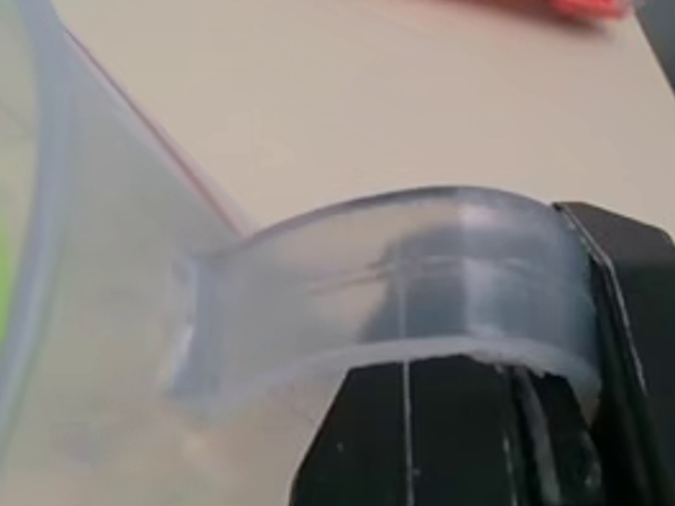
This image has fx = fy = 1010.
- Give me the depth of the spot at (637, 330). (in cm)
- 6.7 cm
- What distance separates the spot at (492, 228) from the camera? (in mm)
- 72 mm
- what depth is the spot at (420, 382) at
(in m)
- 0.065 m
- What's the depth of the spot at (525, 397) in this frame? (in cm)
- 6.5 cm
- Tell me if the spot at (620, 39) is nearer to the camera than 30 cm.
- no
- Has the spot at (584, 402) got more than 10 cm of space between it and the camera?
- no
